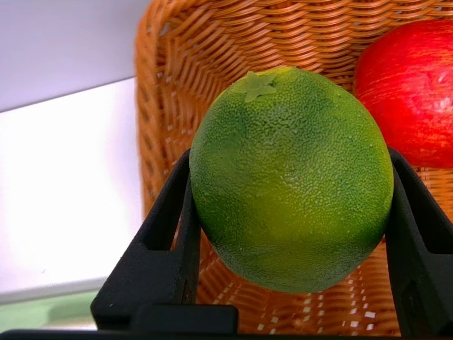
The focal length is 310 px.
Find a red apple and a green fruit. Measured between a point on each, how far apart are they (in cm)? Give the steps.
Red apple: at (432, 72), depth ≈ 14.4 cm
Green fruit: at (290, 167), depth ≈ 8.0 cm
Offset in the image plane ≈ 8.4 cm
Depth offset = 14.4 - 8.0 = 6.4 cm
Straight-line distance = sqrt(offset in the image plane^2 + depth offset^2) = sqrt(8.4^2 + 6.4^2) = 10.6 cm
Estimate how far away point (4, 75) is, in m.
0.255
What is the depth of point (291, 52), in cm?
20.6
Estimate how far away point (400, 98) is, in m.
0.151
